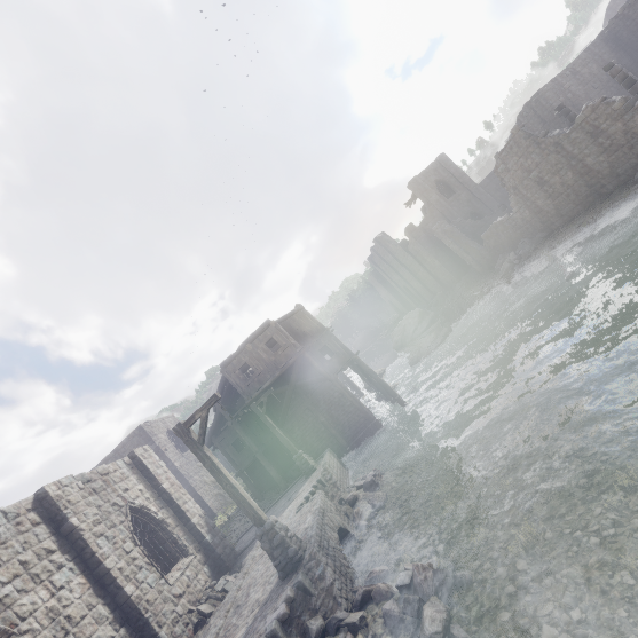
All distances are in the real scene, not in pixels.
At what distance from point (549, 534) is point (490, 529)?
1.51 meters

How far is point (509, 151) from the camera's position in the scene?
25024 mm

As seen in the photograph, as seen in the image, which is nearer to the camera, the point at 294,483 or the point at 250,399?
the point at 294,483

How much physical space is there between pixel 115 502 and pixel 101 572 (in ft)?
10.2

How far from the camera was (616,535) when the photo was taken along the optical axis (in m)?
5.52

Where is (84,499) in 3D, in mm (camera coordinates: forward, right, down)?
(12739, -7802, 6031)

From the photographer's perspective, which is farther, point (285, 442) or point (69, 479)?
point (285, 442)

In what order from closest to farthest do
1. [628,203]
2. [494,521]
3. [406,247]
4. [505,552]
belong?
[505,552], [494,521], [628,203], [406,247]

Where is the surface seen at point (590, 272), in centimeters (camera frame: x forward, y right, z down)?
(1682, 1295, -224)

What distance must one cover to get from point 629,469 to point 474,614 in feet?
11.9

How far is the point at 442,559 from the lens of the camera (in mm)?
7901

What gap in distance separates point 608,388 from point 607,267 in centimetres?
957

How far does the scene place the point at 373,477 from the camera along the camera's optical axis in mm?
15230

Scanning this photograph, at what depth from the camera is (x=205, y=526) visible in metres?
16.8

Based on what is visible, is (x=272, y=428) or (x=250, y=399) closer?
(x=272, y=428)

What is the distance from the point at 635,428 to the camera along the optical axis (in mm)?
7022

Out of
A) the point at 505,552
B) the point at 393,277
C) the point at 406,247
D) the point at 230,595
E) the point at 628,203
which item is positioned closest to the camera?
the point at 505,552

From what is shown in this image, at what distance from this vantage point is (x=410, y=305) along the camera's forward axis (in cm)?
6741

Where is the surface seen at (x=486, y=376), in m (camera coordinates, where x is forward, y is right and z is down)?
(16.68, 7.78, 2.64)

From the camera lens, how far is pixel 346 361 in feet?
86.5

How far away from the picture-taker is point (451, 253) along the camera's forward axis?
43.0 m

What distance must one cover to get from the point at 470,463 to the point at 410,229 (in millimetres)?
36314

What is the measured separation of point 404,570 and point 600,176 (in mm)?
24425
